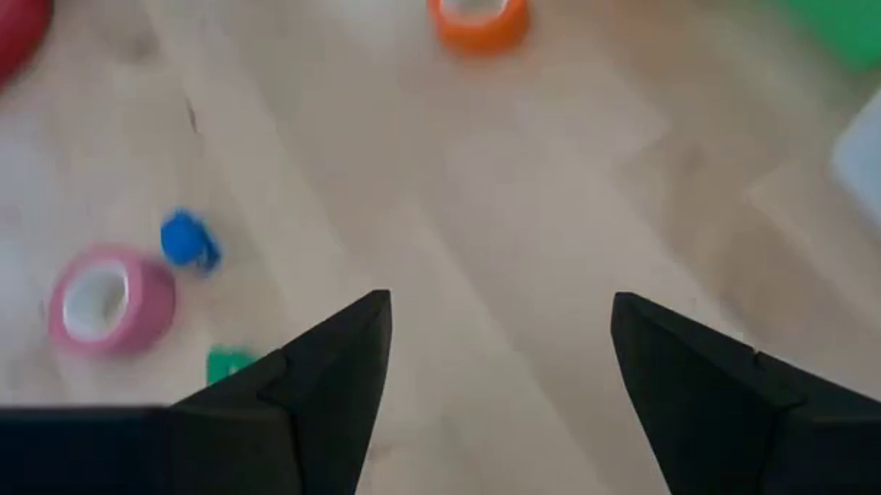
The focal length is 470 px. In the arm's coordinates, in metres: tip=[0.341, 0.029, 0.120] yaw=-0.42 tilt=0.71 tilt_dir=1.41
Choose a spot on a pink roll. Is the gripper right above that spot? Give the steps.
Pink roll: pixel (109, 302)
Spot straight below the gripper: (541, 353)
Error right in the picture ≈ -0.250 m
Error up in the picture ≈ 0.031 m
Picture right, in the arm's axes = (cos(yaw), sin(yaw)) = (cos(-0.42), sin(-0.42)) = (0.913, -0.408)
Picture up, in the arm's axes = (-sin(yaw), cos(yaw)) = (0.408, 0.913)
Move = error right * picture right + error up * picture up = -0.250 * (0.913, -0.408) + 0.031 * (0.408, 0.913) = (-0.216, 0.130) m
Goal = tip + move = (0.341, 0.029) + (-0.216, 0.130) = (0.125, 0.159) m
Distance to move = sqrt((-0.216)^2 + 0.130^2) = 0.252 m
Lined up (within 0.02 m)? 0.252 >= 0.02, so no
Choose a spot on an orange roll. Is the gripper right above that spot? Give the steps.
Orange roll: pixel (478, 9)
Spot straight below the gripper: (541, 353)
Error right in the picture ≈ -0.027 m
Error up in the picture ≈ 0.207 m
Picture right, in the arm's axes = (cos(yaw), sin(yaw)) = (cos(-0.42), sin(-0.42)) = (0.913, -0.408)
Picture up, in the arm's axes = (-sin(yaw), cos(yaw)) = (0.408, 0.913)
Move = error right * picture right + error up * picture up = -0.027 * (0.913, -0.408) + 0.207 * (0.408, 0.913) = (0.060, 0.200) m
Goal = tip + move = (0.341, 0.029) + (0.060, 0.200) = (0.401, 0.229) m
Distance to move = sqrt(0.060^2 + 0.200^2) = 0.209 m
Lined up (within 0.02 m)? 0.209 >= 0.02, so no
